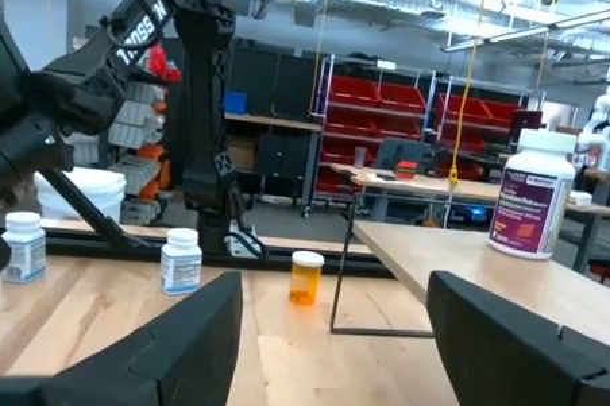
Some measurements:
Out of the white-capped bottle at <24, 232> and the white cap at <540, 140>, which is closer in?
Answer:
The white cap sits closer.
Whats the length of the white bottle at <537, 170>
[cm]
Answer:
About 12.7 cm.
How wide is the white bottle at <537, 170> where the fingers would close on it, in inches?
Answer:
Around 2.4 in, I'd say.
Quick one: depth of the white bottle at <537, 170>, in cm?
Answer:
The camera is 42.5 cm from the white bottle at <537, 170>.
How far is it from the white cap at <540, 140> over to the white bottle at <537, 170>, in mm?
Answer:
About 31 mm apart.
